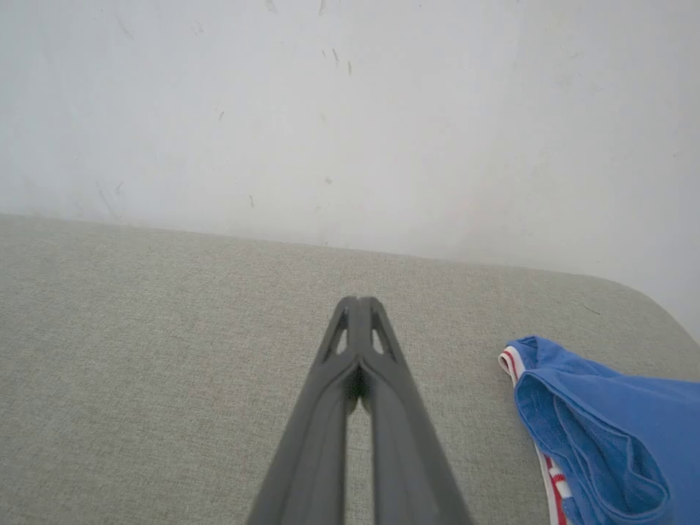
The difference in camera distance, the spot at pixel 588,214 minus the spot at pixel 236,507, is 32 cm.
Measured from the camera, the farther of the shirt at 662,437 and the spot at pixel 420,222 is the spot at pixel 420,222.
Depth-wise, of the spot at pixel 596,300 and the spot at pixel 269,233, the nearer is the spot at pixel 596,300.
